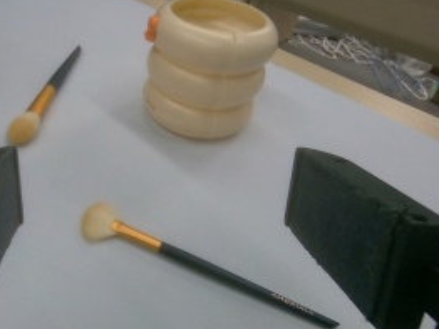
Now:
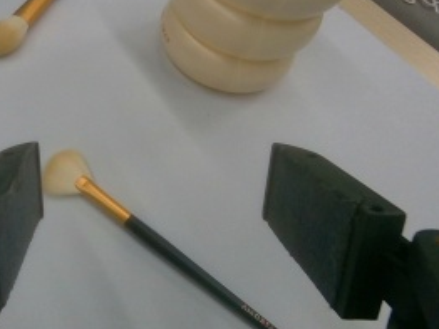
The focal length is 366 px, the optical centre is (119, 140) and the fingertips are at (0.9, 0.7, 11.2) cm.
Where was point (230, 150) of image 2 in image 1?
[226, 180]
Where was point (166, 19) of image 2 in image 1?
[148, 92]
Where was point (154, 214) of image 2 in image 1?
[180, 237]
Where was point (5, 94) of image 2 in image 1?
[34, 171]
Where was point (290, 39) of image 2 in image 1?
[246, 88]
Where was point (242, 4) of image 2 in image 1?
[204, 68]
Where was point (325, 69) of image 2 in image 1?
[281, 110]
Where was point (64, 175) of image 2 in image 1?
[99, 222]
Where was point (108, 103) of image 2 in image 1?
[118, 163]
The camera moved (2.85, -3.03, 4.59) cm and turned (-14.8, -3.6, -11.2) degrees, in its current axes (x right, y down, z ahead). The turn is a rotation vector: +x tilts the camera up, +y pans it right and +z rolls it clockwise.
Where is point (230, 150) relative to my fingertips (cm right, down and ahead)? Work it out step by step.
Match in image 1: (226, 180)
Lens distortion: small
Corrected for the turn = (226, 180) rotated by (14.8, 3.6, 11.2) degrees = (250, 108)
Disparity in y = 108 - 150 = -42 px
Pixels from centre = 108 - 140 = -32 px
Depth = (focal length * move down - pixels from centre * move ahead) / disparity = (366 * (-3.03) - (-32) * 4.59) / (-42) = (-1108.98 - (-146.88)) / (-42) = -962.1 / (-42) = 22.9 cm
Right of the camera = (x - centre x) * depth / focal length = (230 - 119) * 22.9 / 366 = 6.9 cm
Down from the camera = (y - centre y) * depth / focal length = (150 - 140) * 22.9 / 366 = 0.6 cm
From the fingertips = (right, down, depth) - fingertips = (6.9, 0.6, 22.9) - (0.9, 0.7, 11.2) = (6.0, -0.1, 11.7) cm
Would closing now pinch that exact spot? no
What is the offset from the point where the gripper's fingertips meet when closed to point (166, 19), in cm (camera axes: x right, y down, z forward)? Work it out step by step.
Match in image 1: (148, 92)
Lens distortion: small
Corrected for the turn = (148, 92) rotated by (14.8, 3.6, 11.2) degrees = (193, 0)
Disparity in x = 193 - 166 = 27 px
Pixels from centre = 193 - 119 = 74 px
Depth = (focal length * move right - pixels from centre * move ahead) / disparity = (366 * 2.85 - 74 * 4.59) / 27 = (1043.1 - 339.66) / 27 = 703.44 / 27 = 26.1 cm
Right of the camera = (x - centre x) * depth / focal length = (166 - 119) * 26.1 / 366 = 3.4 cm
Down from the camera = (y - centre y) * depth / focal length = (19 - 140) * 26.1 / 366 = -8.6 cm
From the fingertips = (right, down, depth) - fingertips = (3.4, -8.6, 26.1) - (0.9, 0.7, 11.2) = (2.5, -9.3, 14.9) cm
Would closing now pinch that exact spot? no
